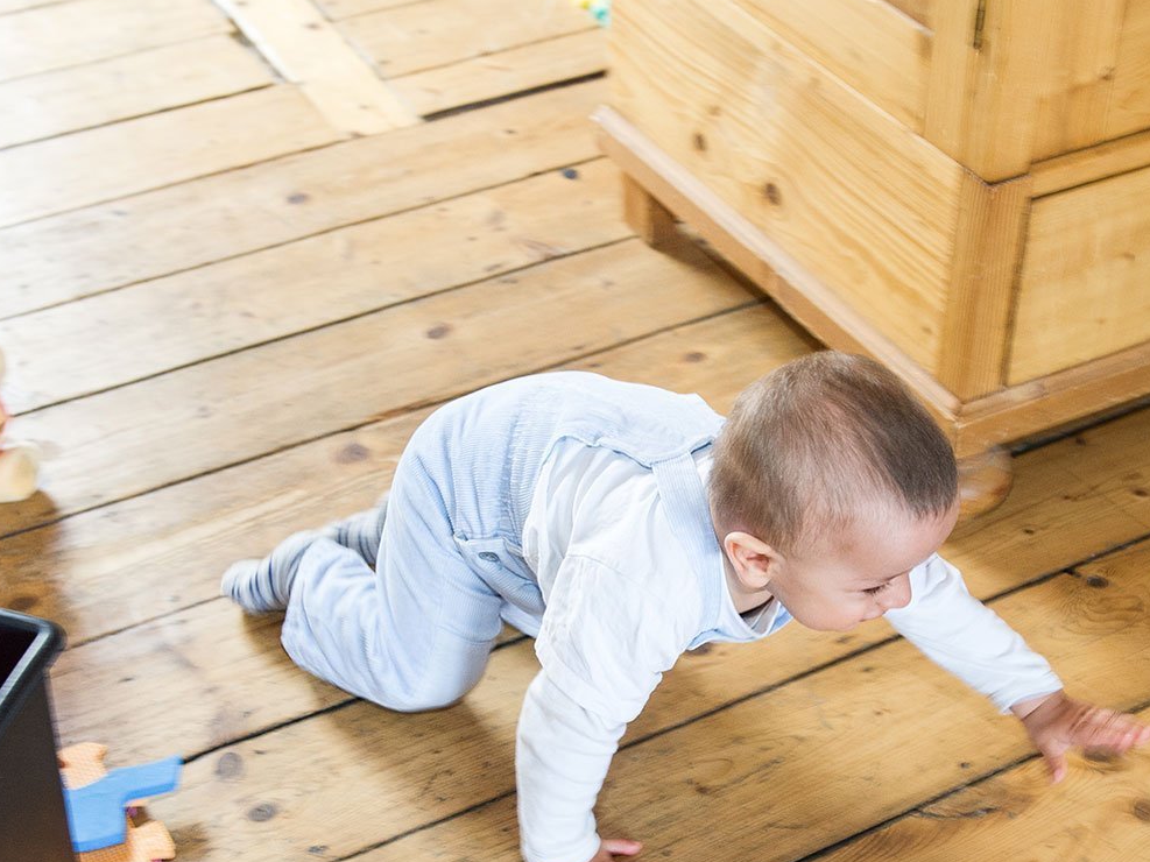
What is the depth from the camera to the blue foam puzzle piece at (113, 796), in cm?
139.2
